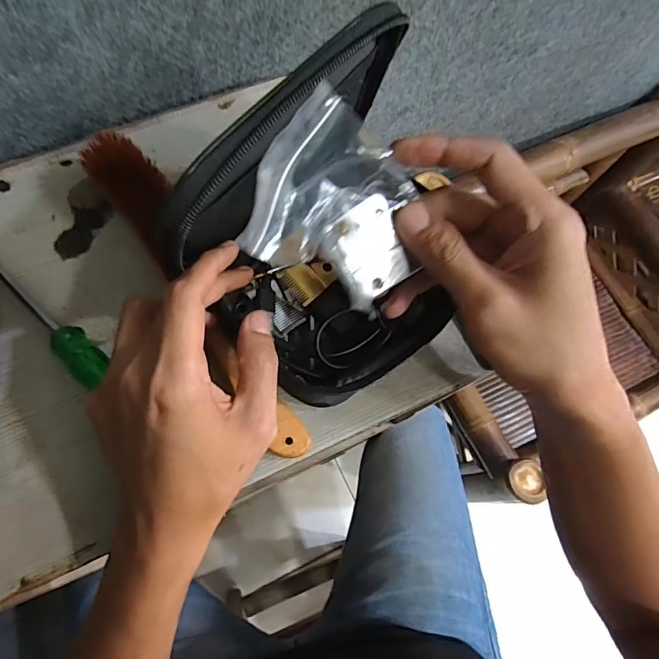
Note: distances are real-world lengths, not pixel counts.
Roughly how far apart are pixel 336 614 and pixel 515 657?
816 mm

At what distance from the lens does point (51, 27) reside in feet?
1.020

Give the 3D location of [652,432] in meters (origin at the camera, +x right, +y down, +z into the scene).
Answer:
(1.083, 0.352, 1.636)

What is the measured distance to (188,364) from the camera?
220mm

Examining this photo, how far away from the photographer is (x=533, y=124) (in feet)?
2.570

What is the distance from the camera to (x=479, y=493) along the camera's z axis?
85.2 cm

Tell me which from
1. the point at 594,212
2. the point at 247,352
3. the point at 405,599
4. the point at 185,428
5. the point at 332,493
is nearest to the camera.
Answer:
the point at 185,428

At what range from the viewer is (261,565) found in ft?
3.497

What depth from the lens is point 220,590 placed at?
1.038 meters

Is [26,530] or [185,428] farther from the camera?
[26,530]

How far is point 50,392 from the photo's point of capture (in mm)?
298

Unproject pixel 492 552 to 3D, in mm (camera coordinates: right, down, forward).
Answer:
(393, 547, 1148)

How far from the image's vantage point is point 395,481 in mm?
660

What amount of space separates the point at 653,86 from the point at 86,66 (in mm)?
920

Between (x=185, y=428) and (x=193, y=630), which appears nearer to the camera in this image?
(x=185, y=428)

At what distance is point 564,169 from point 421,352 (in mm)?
584

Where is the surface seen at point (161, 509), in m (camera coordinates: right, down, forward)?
(-0.089, 0.095, 0.234)

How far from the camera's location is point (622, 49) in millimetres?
706

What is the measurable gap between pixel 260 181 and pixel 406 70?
397 mm

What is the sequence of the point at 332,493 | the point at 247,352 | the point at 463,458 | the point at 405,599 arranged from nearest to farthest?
the point at 247,352 < the point at 405,599 < the point at 463,458 < the point at 332,493

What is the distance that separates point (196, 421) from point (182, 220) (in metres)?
0.098
